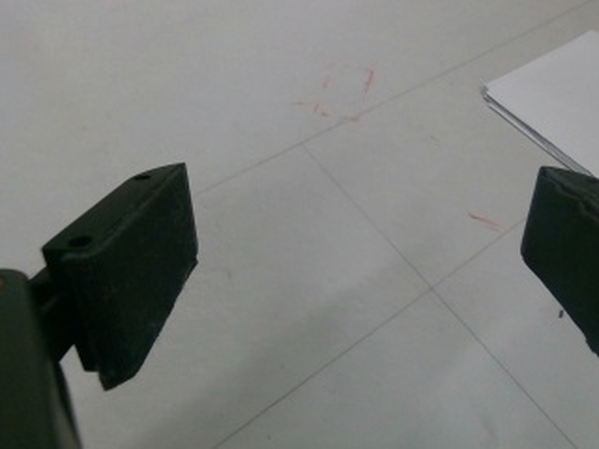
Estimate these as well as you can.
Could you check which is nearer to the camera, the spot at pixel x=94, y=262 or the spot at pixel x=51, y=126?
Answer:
spot at pixel x=94, y=262
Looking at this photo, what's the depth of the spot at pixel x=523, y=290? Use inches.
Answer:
6.0
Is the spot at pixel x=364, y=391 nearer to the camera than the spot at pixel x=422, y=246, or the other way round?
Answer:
spot at pixel x=364, y=391
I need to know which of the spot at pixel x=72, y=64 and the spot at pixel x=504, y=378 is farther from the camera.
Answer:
spot at pixel x=72, y=64
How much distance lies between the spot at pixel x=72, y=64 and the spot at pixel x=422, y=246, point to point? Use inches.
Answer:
8.3
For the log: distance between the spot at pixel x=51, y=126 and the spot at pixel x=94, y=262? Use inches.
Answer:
6.8
